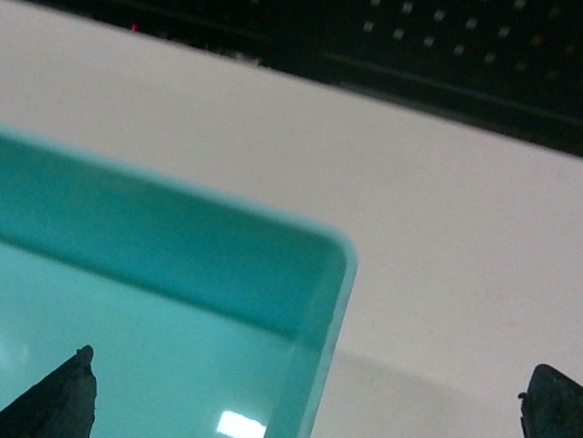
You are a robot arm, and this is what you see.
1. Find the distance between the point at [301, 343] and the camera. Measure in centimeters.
Approximately 24.9 cm.
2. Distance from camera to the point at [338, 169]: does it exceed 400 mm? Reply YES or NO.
NO.
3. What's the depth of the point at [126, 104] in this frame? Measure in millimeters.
Approximately 340 mm.
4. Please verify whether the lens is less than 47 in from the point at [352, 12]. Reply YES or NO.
YES.
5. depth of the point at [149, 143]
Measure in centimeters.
Approximately 32.3 cm.
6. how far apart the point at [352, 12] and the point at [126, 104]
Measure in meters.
Approximately 0.404 m.
